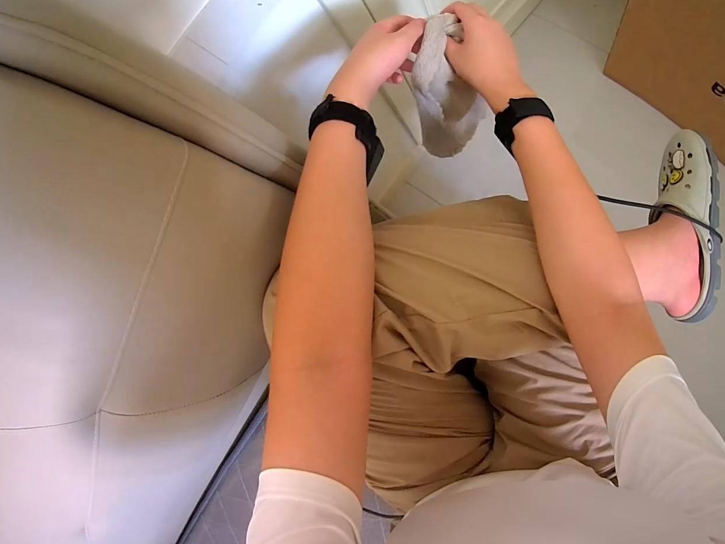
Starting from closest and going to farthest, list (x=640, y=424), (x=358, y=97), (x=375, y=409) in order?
(x=640, y=424) < (x=358, y=97) < (x=375, y=409)

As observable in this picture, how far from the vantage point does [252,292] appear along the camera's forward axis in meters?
0.352

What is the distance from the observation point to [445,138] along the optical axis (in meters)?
0.486

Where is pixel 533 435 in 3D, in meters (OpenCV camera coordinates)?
(0.206, 0.200, 0.371)

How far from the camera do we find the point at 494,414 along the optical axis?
437mm

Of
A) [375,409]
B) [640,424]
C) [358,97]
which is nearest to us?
[640,424]

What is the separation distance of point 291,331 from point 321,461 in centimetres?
9.6

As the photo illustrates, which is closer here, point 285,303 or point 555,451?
point 285,303

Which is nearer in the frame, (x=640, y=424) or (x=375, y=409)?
(x=640, y=424)

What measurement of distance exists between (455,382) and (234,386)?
10.48 inches

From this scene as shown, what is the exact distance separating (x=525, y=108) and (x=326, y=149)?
0.654 feet

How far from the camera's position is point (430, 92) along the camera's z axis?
38.1cm

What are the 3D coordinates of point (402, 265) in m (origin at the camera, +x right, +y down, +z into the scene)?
(0.036, -0.006, 0.318)

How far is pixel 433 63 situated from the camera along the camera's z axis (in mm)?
355

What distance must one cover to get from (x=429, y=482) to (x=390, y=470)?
5.3cm

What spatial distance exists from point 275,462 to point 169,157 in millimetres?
230

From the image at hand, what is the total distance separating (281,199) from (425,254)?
0.481 ft

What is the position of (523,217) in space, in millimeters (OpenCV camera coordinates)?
(177, -62, 368)

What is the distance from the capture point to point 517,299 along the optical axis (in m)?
0.312

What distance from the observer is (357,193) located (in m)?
0.292

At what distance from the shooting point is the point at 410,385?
352mm

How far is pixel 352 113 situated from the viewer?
0.304 m
